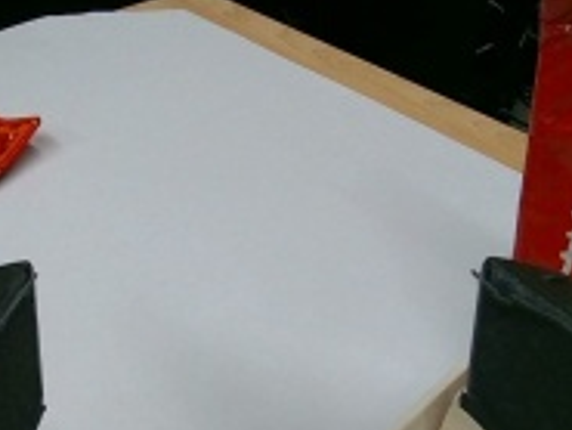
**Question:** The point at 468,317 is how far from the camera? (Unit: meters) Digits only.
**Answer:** 0.333

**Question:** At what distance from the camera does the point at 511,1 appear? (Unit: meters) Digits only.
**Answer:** 1.755

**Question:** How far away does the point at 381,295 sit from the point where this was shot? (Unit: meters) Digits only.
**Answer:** 0.340

